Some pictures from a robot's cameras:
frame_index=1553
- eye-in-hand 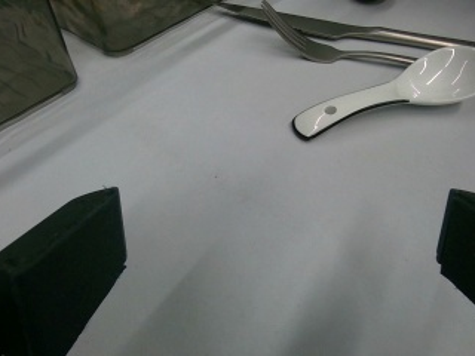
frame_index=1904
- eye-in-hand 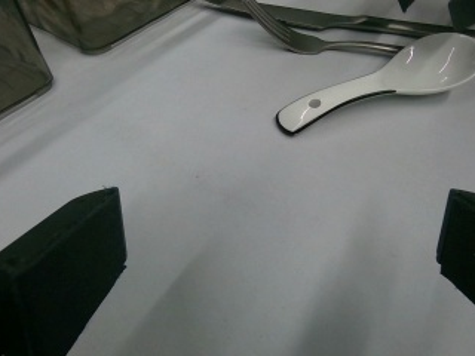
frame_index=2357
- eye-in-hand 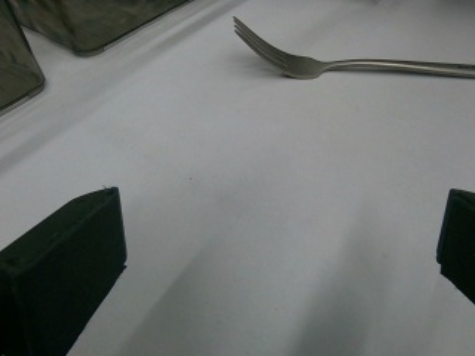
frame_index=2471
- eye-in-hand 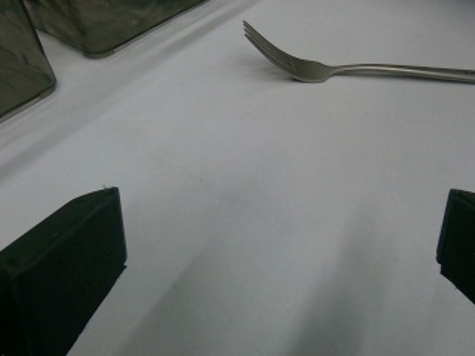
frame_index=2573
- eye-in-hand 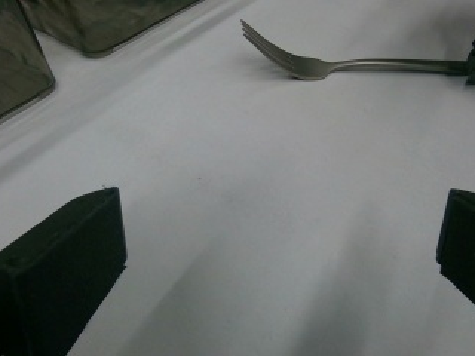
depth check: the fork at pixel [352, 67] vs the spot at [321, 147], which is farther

fork at pixel [352, 67]

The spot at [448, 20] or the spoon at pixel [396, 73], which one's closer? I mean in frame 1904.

spoon at pixel [396, 73]

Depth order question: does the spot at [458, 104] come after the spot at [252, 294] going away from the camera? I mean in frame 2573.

Yes.

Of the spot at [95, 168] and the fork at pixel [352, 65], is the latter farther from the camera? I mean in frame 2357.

Yes.

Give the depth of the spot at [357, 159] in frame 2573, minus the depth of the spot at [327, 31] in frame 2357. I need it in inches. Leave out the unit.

-2.8

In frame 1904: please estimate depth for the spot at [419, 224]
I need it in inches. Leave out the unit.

5.3

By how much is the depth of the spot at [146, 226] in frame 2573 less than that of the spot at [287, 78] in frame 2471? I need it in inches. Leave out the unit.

2.6

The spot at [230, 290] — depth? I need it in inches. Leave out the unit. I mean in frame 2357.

4.6

